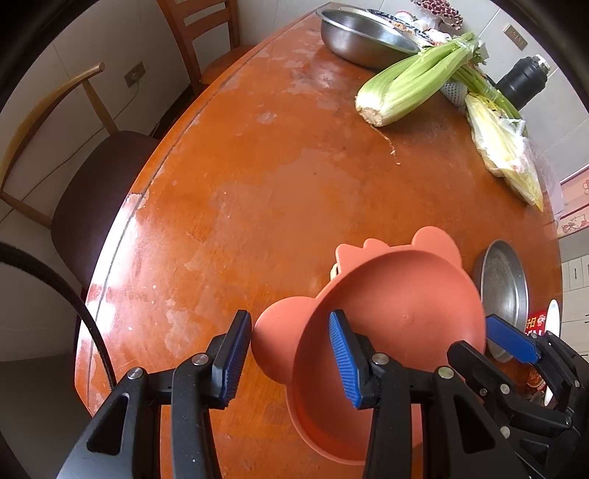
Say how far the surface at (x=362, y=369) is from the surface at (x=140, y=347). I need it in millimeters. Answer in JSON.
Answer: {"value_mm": 145}
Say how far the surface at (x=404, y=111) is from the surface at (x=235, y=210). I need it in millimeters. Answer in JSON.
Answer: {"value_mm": 189}
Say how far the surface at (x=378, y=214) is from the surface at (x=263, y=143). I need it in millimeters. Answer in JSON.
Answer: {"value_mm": 114}
